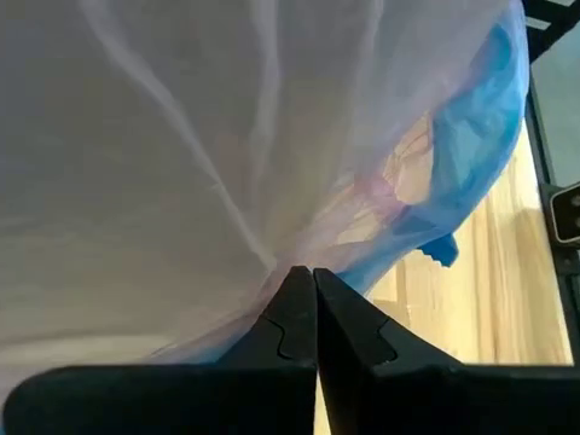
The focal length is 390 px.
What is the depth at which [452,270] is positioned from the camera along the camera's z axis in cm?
30.2

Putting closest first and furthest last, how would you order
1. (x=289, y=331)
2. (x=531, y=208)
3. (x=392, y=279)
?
1. (x=289, y=331)
2. (x=392, y=279)
3. (x=531, y=208)

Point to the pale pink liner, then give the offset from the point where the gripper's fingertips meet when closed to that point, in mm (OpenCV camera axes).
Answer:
(168, 181), offset (-76, -40, 110)

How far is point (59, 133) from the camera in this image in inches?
8.18

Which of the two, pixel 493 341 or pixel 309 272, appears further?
pixel 493 341

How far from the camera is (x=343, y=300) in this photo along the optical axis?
0.083 metres

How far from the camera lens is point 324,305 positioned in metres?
0.084

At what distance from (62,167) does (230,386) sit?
0.212 metres

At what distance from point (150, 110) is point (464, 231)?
251 mm

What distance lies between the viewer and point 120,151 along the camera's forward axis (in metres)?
0.216

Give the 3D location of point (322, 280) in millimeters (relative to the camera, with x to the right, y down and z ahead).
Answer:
(8, 16, 96)

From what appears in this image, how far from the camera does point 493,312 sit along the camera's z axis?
0.297 meters

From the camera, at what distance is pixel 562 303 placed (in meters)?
0.313

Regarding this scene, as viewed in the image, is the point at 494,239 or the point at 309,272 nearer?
the point at 309,272

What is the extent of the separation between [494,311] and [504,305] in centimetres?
1.1

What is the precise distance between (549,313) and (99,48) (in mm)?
365

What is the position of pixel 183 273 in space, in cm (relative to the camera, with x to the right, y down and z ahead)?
(-5.8, 3.1, 21.2)

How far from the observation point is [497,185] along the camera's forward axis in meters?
0.347
